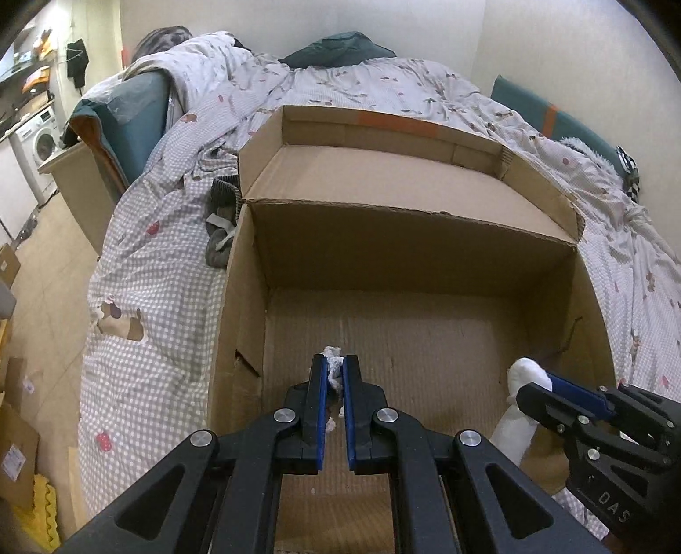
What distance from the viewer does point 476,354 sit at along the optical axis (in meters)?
0.225

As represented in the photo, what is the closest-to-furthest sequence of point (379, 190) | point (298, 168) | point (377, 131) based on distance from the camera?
point (379, 190), point (298, 168), point (377, 131)

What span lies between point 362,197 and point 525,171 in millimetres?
244

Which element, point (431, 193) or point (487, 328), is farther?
point (487, 328)

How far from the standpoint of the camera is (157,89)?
0.346 meters

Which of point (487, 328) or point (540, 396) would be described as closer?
point (540, 396)

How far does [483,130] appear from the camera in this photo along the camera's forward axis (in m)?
0.714

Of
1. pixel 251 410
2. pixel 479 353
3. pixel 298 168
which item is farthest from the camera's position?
pixel 479 353

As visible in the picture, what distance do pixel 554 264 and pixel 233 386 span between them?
11.07 inches

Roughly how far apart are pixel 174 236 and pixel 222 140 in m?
0.263

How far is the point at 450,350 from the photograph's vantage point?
226 millimetres

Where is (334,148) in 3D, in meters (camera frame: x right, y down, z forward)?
(-0.006, -0.140, 0.273)

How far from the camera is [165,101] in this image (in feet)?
1.313

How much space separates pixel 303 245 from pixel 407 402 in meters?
0.147

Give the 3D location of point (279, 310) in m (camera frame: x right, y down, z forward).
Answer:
(-0.053, 0.028, 0.228)

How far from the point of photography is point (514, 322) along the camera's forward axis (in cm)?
24.9

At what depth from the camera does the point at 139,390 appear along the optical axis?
0.179m

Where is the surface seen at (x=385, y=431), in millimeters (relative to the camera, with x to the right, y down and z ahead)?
(14, 46, 71)

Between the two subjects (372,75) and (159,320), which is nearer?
(159,320)

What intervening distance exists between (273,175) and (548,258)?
249mm

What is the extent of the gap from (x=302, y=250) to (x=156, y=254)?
207mm

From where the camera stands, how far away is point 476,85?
47.07 inches

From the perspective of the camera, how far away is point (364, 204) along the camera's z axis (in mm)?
158
